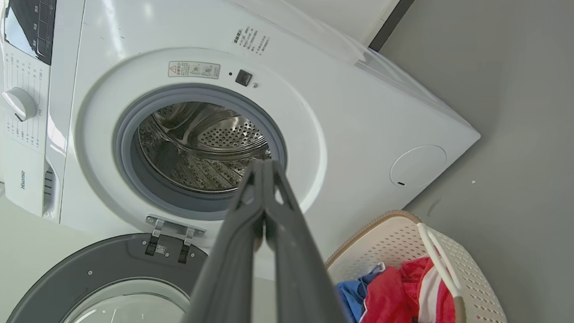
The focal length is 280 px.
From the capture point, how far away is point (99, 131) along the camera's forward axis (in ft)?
1.551

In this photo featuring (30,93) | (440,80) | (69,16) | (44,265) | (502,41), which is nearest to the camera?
(69,16)

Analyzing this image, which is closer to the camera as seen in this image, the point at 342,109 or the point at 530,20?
the point at 342,109

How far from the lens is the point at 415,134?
1.747 ft

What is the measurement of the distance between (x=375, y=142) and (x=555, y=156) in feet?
0.898

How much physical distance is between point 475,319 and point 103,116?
638mm

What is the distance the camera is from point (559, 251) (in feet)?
1.393

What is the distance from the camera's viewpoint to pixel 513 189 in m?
0.507

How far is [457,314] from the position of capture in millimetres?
370

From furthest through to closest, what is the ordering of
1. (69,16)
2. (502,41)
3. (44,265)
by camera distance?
(44,265) → (502,41) → (69,16)

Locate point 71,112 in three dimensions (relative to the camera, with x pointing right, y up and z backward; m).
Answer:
(-0.365, 0.083, -0.431)

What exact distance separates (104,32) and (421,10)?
901 millimetres

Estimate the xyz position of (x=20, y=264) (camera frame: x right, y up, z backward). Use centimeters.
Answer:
(-106.6, -41.7, -99.6)

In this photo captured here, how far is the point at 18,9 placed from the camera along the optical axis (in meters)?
0.340

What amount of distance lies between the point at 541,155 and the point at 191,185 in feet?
2.296

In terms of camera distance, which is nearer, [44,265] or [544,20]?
[544,20]

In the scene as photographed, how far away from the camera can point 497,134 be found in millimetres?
560

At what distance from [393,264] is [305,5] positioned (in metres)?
0.801

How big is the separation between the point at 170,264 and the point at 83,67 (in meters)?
0.429

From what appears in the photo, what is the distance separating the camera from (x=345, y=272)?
639mm

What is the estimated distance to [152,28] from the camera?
1.196 ft

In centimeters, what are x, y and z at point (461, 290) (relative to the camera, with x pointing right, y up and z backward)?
(22.7, -16.8, -38.5)

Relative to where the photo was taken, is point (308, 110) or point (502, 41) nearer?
point (308, 110)
